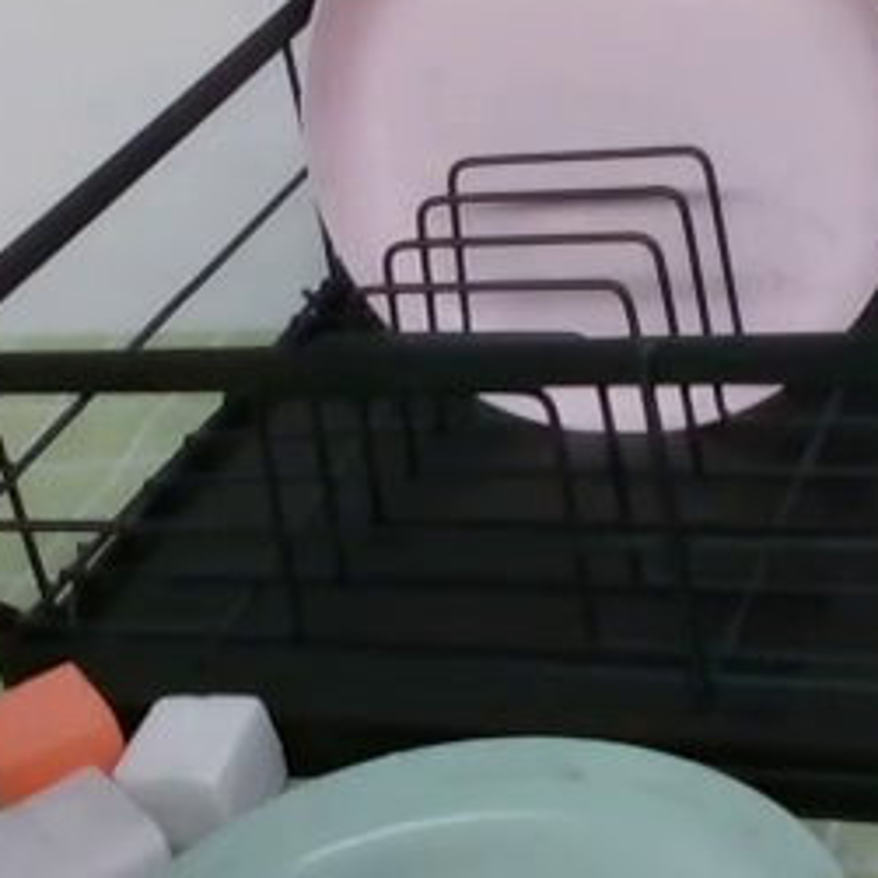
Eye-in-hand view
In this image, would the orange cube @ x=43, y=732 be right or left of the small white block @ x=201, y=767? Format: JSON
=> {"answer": "left"}
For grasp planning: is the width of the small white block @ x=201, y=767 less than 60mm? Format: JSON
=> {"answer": true}
